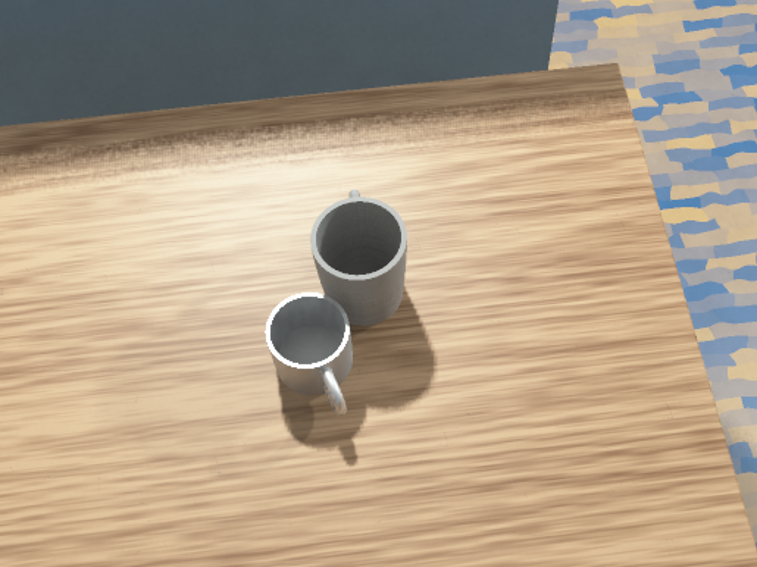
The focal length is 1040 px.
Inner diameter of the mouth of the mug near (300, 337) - 6.6 cm
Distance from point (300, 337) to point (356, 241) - 10.3 cm
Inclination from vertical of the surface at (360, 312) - 4 degrees
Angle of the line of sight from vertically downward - 28 degrees
